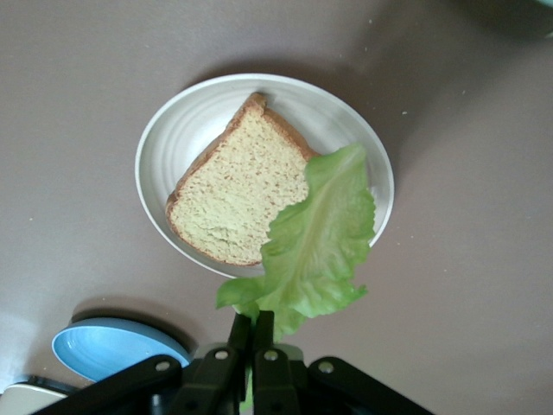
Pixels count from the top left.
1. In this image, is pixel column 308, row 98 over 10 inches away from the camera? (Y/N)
N.
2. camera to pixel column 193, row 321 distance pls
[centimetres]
Its depth is about 43 centimetres.
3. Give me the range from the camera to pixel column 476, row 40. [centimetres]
20 centimetres.
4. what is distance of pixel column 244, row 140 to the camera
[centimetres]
Depth: 23 centimetres.
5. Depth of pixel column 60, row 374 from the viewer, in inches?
About 23 inches from the camera.
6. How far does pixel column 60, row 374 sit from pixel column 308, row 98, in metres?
That's roughly 0.66 metres.
